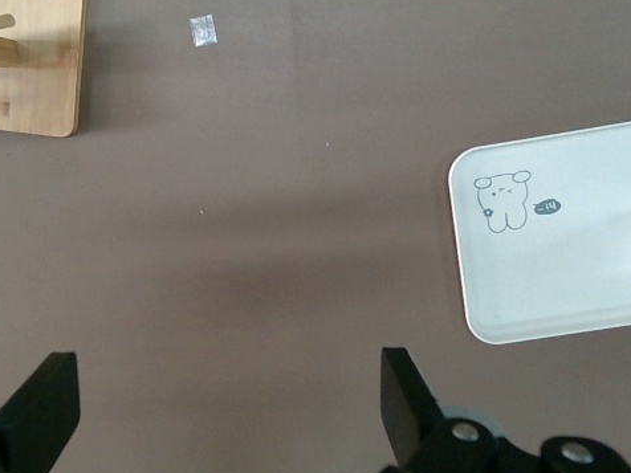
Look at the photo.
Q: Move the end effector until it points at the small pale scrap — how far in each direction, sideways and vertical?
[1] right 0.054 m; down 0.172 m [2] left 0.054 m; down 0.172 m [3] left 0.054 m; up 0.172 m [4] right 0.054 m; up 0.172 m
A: 3
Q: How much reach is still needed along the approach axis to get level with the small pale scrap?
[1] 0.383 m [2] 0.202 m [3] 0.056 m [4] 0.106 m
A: 1
